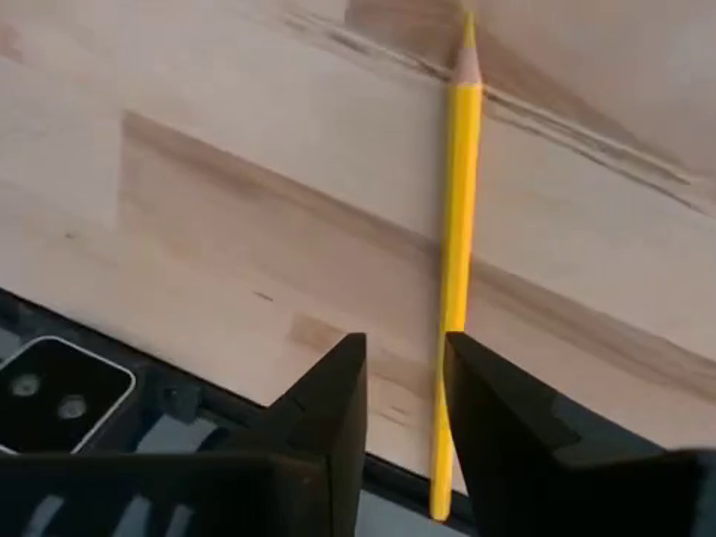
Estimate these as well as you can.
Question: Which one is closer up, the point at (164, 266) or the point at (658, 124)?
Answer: the point at (658, 124)

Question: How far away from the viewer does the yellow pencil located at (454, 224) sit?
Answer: 134 mm

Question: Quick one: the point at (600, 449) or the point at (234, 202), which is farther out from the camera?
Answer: the point at (234, 202)

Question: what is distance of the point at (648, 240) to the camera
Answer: 125 mm

